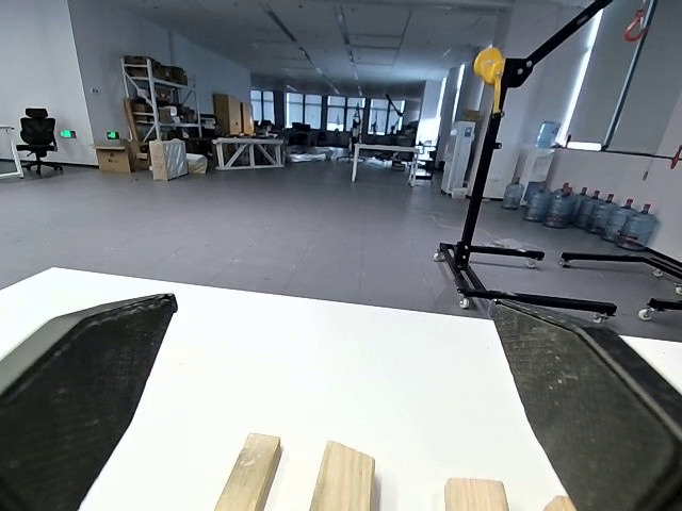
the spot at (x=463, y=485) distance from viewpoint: 0.21 m
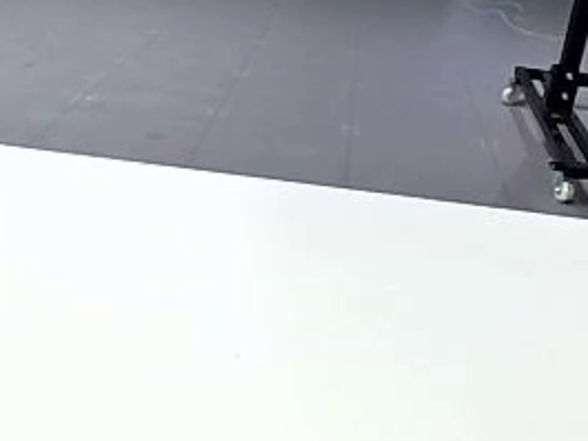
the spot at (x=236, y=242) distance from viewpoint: 0.39 m
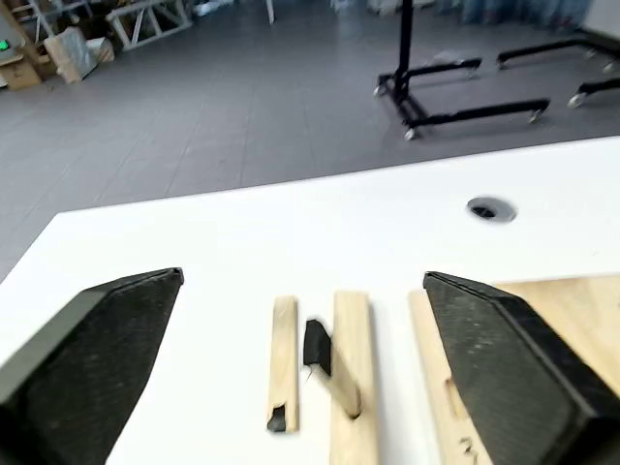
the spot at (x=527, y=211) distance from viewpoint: 0.38 m
